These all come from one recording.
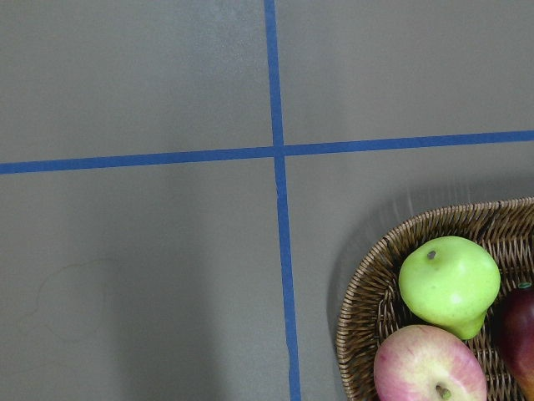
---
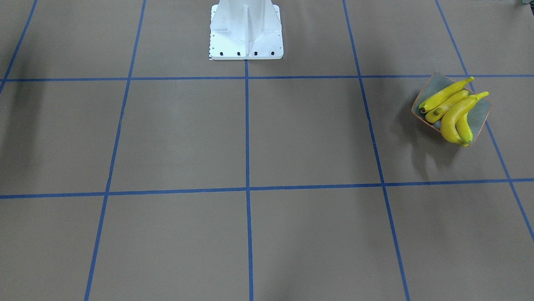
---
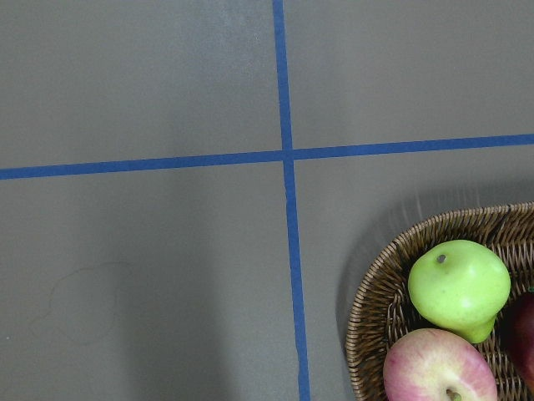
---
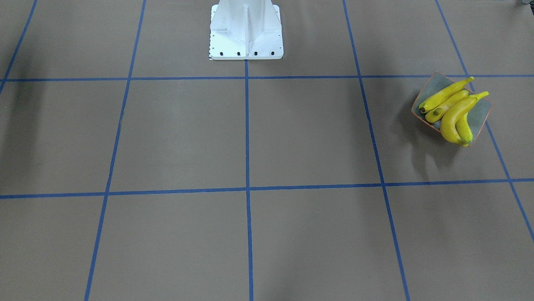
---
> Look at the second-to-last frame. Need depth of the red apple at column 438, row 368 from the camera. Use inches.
11.1 inches
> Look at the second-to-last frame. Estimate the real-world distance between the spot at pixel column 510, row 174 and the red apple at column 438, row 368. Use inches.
8.0 inches
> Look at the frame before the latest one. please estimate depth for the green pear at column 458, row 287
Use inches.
11.7 inches
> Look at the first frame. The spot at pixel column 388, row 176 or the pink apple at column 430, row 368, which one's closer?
the pink apple at column 430, row 368
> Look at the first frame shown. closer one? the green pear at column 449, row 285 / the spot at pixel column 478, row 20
the green pear at column 449, row 285
